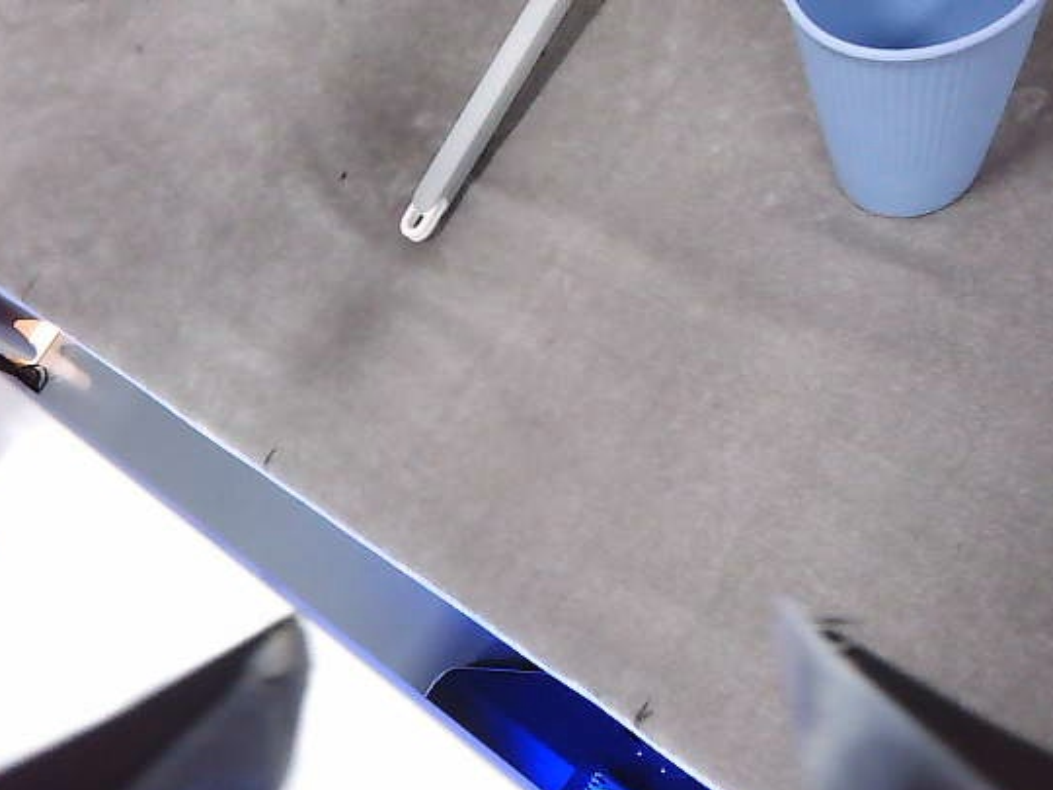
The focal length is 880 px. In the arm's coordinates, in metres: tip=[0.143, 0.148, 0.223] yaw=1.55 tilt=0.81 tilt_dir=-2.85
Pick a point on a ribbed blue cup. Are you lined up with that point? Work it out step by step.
Ribbed blue cup: at (911, 77)
Where the gripper would land if it went straight down: (729, 769)
Gap right in the picture ≈ 0.081 m
Gap up in the picture ≈ 0.200 m
Picture right, in the arm's axes = (cos(yaw), sin(yaw)) = (cos(1.55), sin(1.55)) = (0.021, 1.000)
Picture up, in the arm's axes = (-sin(yaw), cos(yaw)) = (-1.000, 0.021)
Move = gap right · picture right + gap up · picture up = 0.081 · (0.021, 1.000) + 0.200 · (-1.000, 0.021) = (-0.198, 0.085) m
New position = tip + move = (0.143, 0.148) + (-0.198, 0.085) = (-0.055, 0.233) m
Distance to move = √((-0.198)² + 0.085²) = 0.215 m
Lined up (within 0.02 m)? 0.215 ≥ 0.02, so no
